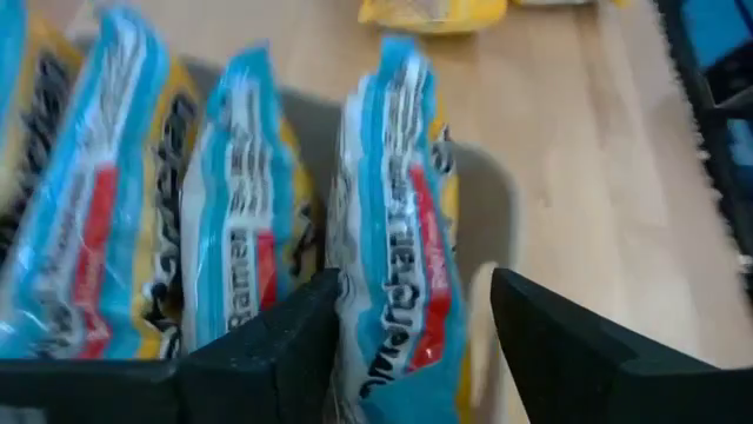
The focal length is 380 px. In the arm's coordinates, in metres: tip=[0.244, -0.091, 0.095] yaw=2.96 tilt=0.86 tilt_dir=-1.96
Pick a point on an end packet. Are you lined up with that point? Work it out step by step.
End packet: at (394, 201)
Spot straight below the gripper: (415, 282)
Offset right in the image ≈ -0.012 m
Offset up in the image ≈ 0.013 m
Image right, in the arm's axes = (cos(yaw), sin(yaw)) = (cos(2.96), sin(2.96)) = (-0.984, 0.181)
Image up, in the arm's axes = (-sin(yaw), cos(yaw)) = (-0.181, -0.984)
Move = offset right * image right + offset up * image up = -0.012 * (-0.984, 0.181) + 0.013 * (-0.181, -0.984) = (0.009, -0.015) m
New position = tip + move = (0.244, -0.091) + (0.009, -0.015) = (0.253, -0.106) m
Distance to move = sqrt(0.009^2 + (-0.015)^2) = 0.017 m
Lined up (within 0.02 m)? 0.017 < 0.02, so yes
